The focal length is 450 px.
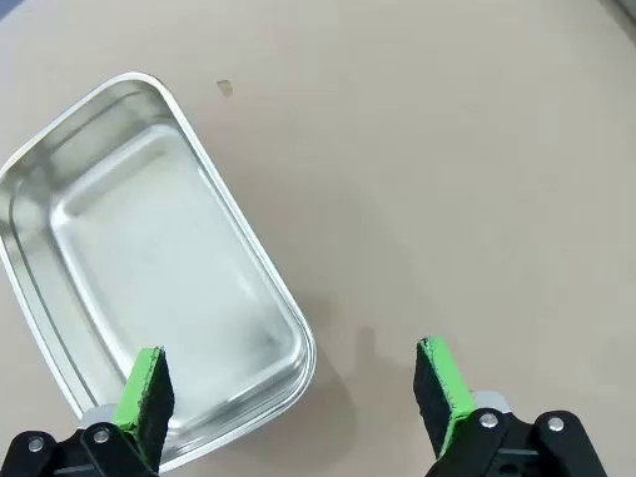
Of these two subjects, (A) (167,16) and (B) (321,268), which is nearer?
(B) (321,268)

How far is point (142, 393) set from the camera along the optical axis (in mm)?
111

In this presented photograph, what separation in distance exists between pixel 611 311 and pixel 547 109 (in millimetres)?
128

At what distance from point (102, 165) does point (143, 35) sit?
0.09 m

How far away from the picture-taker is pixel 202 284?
24.7cm

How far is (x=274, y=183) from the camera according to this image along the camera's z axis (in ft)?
0.82

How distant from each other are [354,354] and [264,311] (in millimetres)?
54

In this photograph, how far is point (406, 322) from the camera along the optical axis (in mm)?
240

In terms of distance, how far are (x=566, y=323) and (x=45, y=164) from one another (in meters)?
0.32

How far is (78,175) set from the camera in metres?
0.26

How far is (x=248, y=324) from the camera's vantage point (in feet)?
0.80

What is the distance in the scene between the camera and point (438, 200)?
0.24 metres

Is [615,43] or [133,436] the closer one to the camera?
[133,436]

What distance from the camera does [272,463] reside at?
0.24 metres

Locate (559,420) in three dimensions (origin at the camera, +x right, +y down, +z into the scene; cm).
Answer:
(5.9, 4.4, 9.4)

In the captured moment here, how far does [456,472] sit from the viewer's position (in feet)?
0.27

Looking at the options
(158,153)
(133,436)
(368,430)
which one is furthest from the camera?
(158,153)

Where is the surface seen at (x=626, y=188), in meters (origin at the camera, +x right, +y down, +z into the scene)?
(0.192, -0.031, 0.237)

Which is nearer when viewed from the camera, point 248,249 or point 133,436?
point 133,436

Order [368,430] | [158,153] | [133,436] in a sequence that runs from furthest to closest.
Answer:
[158,153] > [368,430] > [133,436]

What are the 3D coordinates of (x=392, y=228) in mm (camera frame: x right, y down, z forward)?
(40, -5, 244)

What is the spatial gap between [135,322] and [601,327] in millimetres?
277

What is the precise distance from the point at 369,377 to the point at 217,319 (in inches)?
3.53
